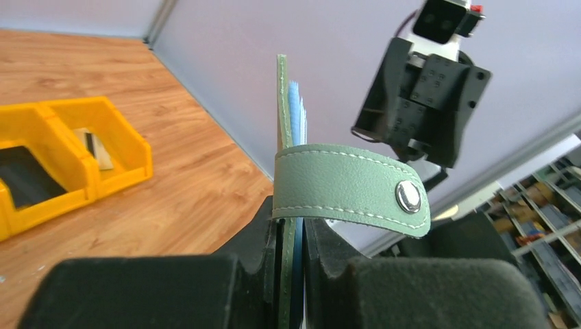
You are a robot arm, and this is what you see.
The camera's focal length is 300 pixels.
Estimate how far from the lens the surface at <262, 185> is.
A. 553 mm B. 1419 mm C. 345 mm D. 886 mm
D
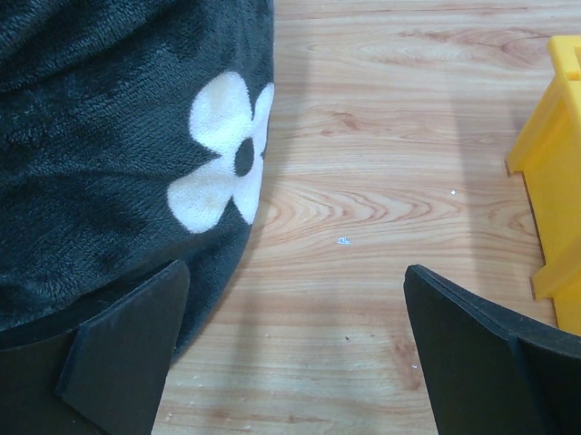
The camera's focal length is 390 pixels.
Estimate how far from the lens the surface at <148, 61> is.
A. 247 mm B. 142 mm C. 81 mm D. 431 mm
B
